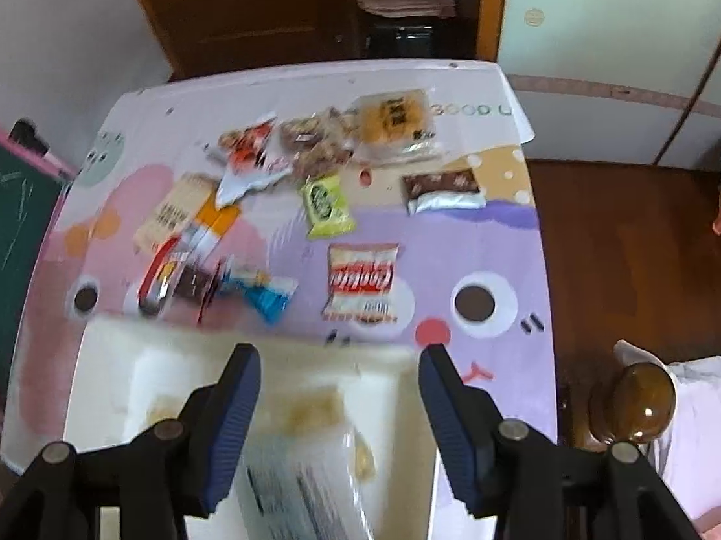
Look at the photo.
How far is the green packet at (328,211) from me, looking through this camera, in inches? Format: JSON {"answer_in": 16.2}
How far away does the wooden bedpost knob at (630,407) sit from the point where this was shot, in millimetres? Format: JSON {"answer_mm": 371}
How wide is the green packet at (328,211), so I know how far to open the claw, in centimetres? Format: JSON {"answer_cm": 4.4}
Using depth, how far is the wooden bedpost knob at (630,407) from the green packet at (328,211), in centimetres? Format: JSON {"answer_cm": 45.0}
